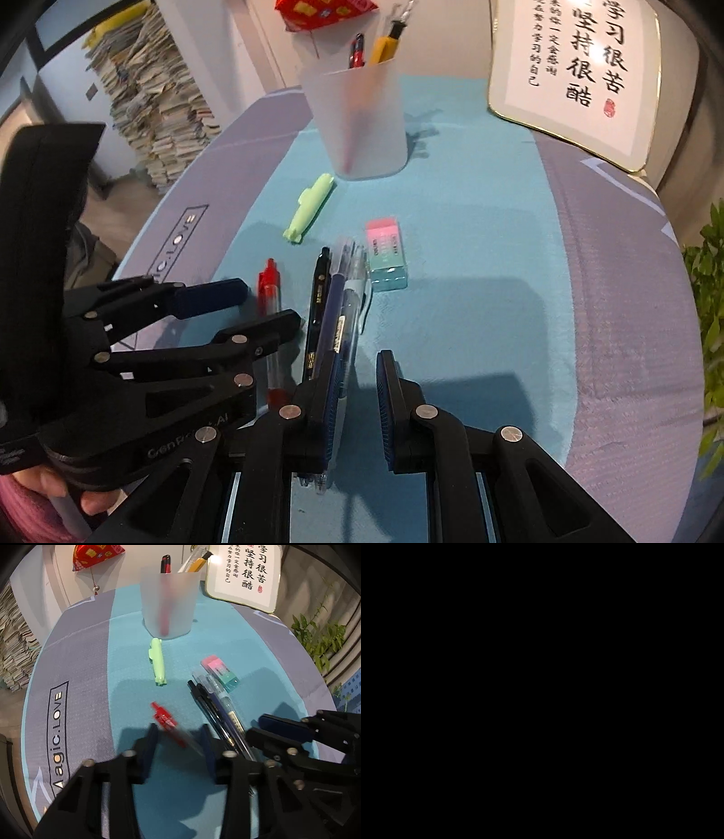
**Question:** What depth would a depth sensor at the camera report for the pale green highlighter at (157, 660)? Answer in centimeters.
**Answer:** 15.1 cm

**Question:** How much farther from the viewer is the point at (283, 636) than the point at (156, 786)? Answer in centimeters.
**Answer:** 12.4 cm

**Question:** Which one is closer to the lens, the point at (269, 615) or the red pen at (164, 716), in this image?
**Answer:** the red pen at (164, 716)

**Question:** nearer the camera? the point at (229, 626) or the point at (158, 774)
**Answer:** the point at (158, 774)

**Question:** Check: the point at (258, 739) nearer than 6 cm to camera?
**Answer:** no

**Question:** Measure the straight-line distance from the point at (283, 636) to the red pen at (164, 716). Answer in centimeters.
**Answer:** 29.7 cm

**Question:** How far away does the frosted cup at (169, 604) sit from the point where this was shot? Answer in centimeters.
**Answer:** 13.3 cm

